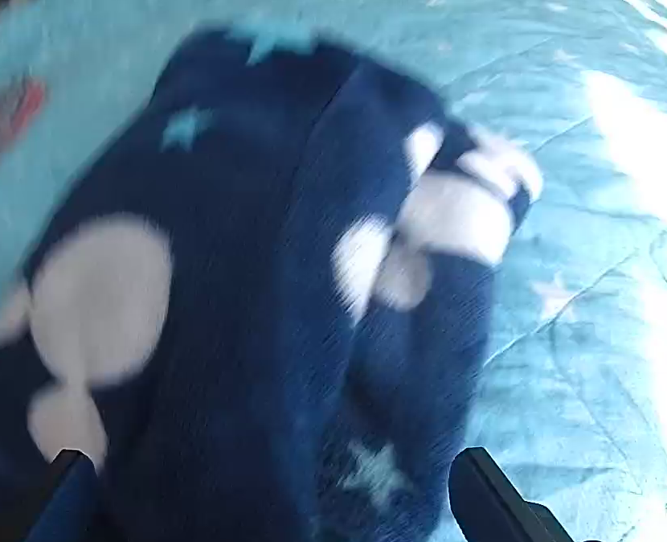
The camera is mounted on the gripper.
[request] Say whether point (586,389) sits closer to the lens than point (636,64) does. True or false?
[reply] True
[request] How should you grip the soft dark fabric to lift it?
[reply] Pinch a raised fold gently, then lift slowly.
[request] If I'm looking through this camera, how far away is the quilt located at (634,318)? (Unit: metres) Use a full sentence.
[reply] The distance between the lens and the quilt located at (634,318) is 0.192 metres.
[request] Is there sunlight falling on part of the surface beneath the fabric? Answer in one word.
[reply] Yes
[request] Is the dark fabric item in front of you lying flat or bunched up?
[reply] It is loosely bunched up, with visible folds.
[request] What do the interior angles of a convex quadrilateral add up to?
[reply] They add up to 360 degrees.
[request] How far apart are point (554,88) and point (631,29) in real space, point to point? (Unit: metres) Use a full sentence.
[reply] Taking depth into account, point (554,88) and point (631,29) are 0.151 metres apart.
[request] dist point (503,55) to the quilt located at (634,318)? (Unit: metres) Use a full sentence.
[reply] The estimated distance from the quilt located at (634,318) to point (503,55) is 0.192 metres.
